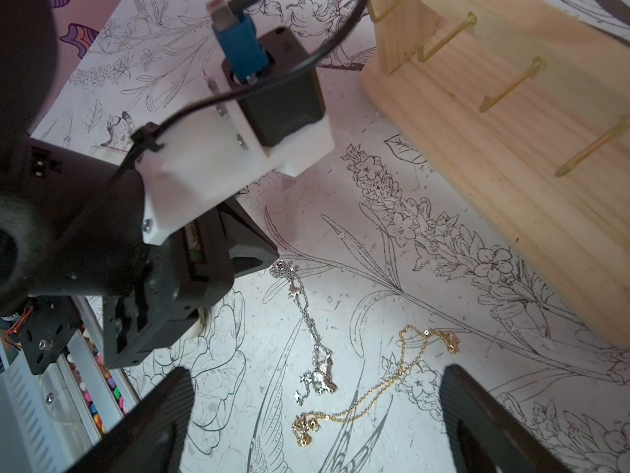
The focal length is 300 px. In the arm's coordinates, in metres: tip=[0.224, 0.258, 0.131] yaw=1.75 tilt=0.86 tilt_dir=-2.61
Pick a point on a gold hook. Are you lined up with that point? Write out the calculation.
Gold hook: pixel (539, 64)
Spot straight below the gripper: (383, 352)
Offset right in the image ≈ 0.093 m
Offset up in the image ≈ 0.118 m
Image right, in the arm's axes = (cos(yaw), sin(yaw)) = (cos(1.75), sin(1.75)) = (-0.178, 0.984)
Image up, in the arm's axes = (-sin(yaw), cos(yaw)) = (-0.984, -0.178)
Move = offset right · image right + offset up · image up = 0.093 · (-0.178, 0.984) + 0.118 · (-0.984, -0.178) = (-0.133, 0.071) m
New position = tip + move = (0.224, 0.258) + (-0.133, 0.071) = (0.091, 0.329) m
Length of the move = √((-0.133)² + 0.071²) = 0.151 m
Lined up (within 0.02 m)? 0.151 ≥ 0.02, so no
